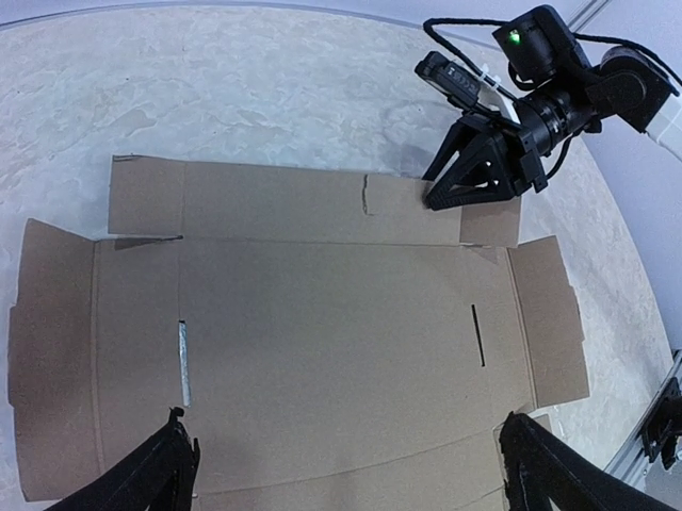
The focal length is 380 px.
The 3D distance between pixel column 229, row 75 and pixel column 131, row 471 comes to 37 cm.
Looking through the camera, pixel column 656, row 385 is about 46 cm away.
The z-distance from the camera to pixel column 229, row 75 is 34 cm.
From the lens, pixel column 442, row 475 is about 27 cm away.
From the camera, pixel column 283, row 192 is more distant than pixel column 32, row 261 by 12 cm.
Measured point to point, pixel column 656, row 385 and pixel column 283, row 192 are 66 cm apart.
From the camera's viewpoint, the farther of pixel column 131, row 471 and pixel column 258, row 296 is pixel column 258, row 296.
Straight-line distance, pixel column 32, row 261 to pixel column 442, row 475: 34 cm.
